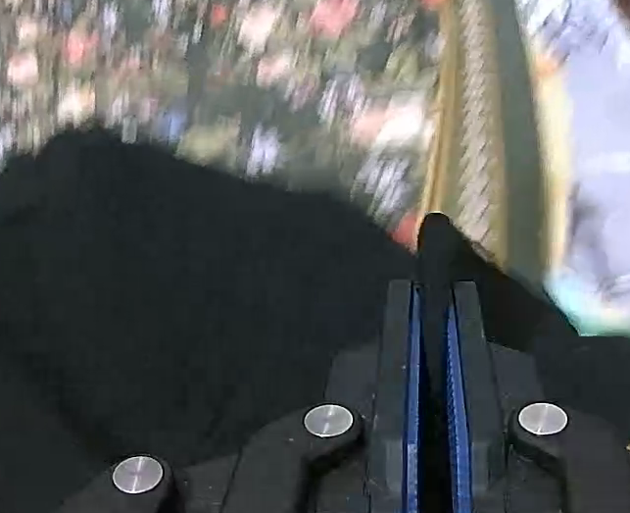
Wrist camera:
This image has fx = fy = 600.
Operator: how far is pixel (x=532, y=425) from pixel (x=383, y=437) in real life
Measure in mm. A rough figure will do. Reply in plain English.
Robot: It's about 21 millimeters.
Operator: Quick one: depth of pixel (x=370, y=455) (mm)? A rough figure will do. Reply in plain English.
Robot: Depth: 80 millimeters.
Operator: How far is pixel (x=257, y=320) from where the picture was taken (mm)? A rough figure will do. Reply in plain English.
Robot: Looks like 232 millimeters.
